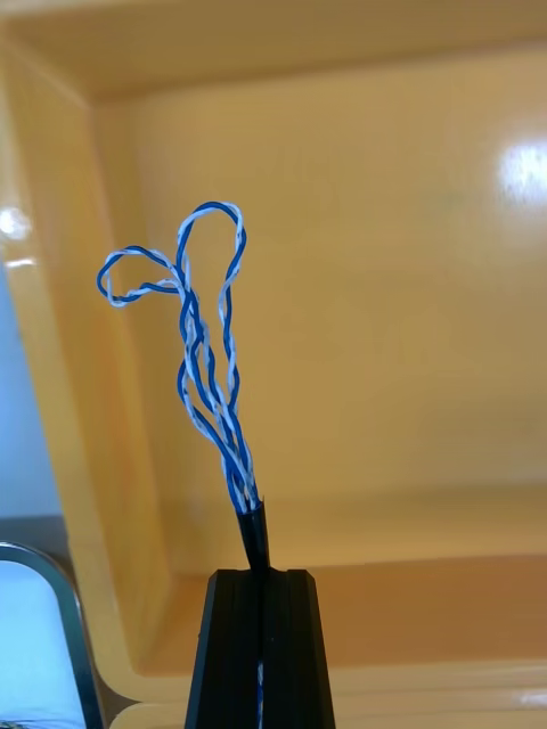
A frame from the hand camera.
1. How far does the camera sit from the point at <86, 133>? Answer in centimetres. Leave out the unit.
21.5
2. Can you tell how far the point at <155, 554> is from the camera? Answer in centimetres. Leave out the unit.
25.6
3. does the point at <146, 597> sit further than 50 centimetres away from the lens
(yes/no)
No.
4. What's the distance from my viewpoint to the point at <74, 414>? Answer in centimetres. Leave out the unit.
19.1
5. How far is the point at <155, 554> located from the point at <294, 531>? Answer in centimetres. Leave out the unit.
8.1
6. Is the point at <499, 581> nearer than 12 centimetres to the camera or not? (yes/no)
No.
